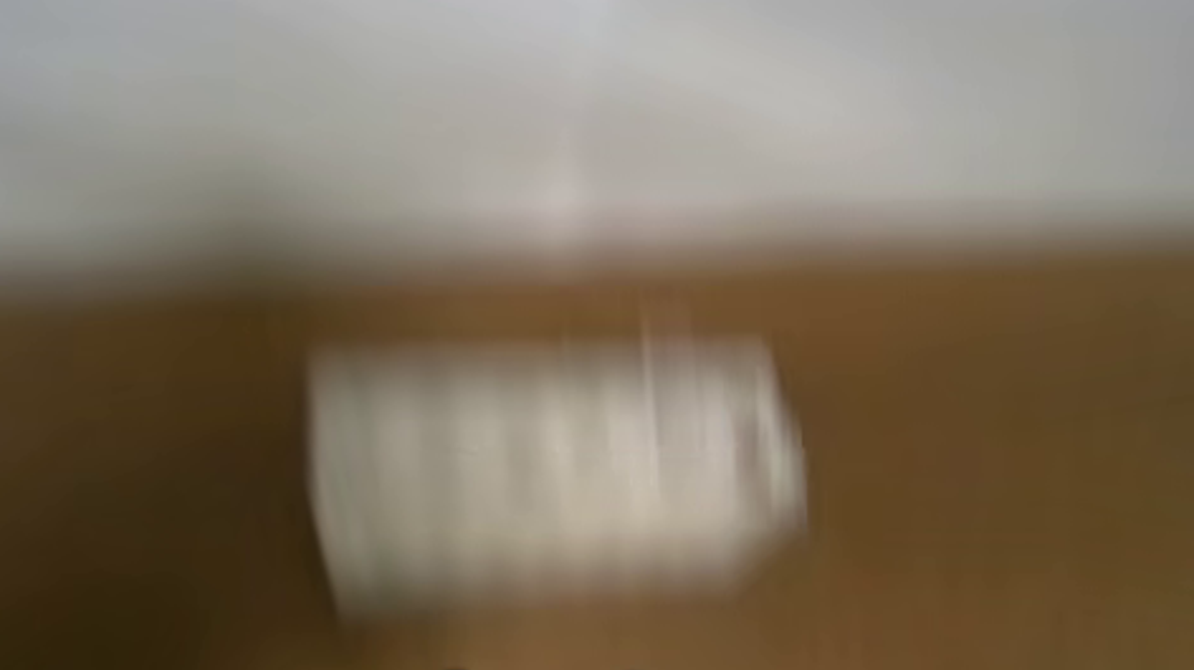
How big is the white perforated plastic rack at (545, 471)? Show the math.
Actual size ≈ 23.5 cm
Edges: (312, 482), (800, 466)
Apparent size = √((800 - 312)² + (482 - 466)²) = 488 px
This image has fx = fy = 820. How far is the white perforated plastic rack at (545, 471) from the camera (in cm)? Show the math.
Depth = focal length × actual size / apparent size = 820 × 23.5 / 488 = 39.5 cm
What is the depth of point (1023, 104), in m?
0.42
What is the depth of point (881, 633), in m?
0.38
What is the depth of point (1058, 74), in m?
0.41
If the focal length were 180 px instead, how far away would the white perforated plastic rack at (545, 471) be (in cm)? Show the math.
Depth = focal length × actual size / apparent size = 180 × 23.5 / 488 = 8.7 cm
